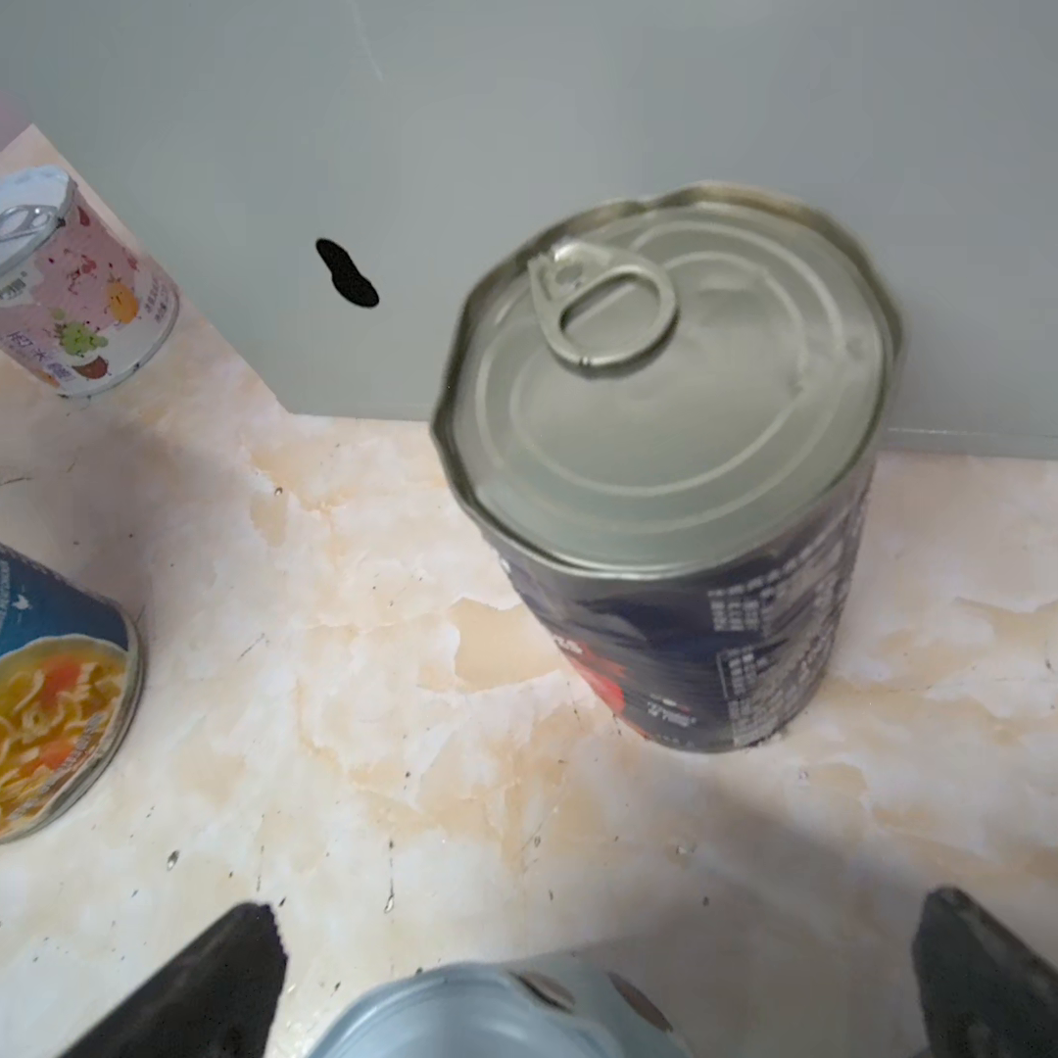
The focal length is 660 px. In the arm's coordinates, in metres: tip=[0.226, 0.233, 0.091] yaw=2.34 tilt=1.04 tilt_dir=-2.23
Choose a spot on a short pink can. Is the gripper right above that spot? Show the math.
Short pink can: at (24, 262)
Going straight down, the gripper lands at: (665, 956)
Offset right in the image ≈ -0.239 m
Offset up in the image ≈ 0.232 m
Image right, in the arm's axes = (cos(yaw), sin(yaw)) = (cos(2.34), sin(2.34)) = (-0.696, 0.718)
Image up, in the arm's axes = (-sin(yaw), cos(yaw)) = (-0.718, -0.696)
Move = offset right * image right + offset up * image up = -0.239 * (-0.696, 0.718) + 0.232 * (-0.718, -0.696) = (0.000, -0.333) m
Goal = tip + move = (0.226, 0.233) + (0.000, -0.333) = (0.226, -0.100) m
Length of the move = sqrt(0.000^2 + (-0.333)^2) = 0.333 m
Lined up (within 0.02 m)? 0.333 >= 0.02, so no
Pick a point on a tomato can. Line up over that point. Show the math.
Tomato can: at (677, 348)
Going straight down, the gripper lands at: (665, 956)
Offset right in the image ≈ 0.022 m
Offset up in the image ≈ 0.075 m
Image right, in the arm's axes = (cos(yaw), sin(yaw)) = (cos(2.34), sin(2.34)) = (-0.696, 0.718)
Image up, in the arm's axes = (-sin(yaw), cos(yaw)) = (-0.718, -0.696)
Move = offset right * image right + offset up * image up = 0.022 * (-0.696, 0.718) + 0.075 * (-0.718, -0.696) = (-0.069, -0.036) m
Goal = tip + move = (0.226, 0.233) + (-0.069, -0.036) = (0.157, 0.197) m
Length of the move = sqrt((-0.069)^2 + (-0.036)^2) = 0.078 m
Already lined up (within 0.02 m)? 0.078 >= 0.02, so no
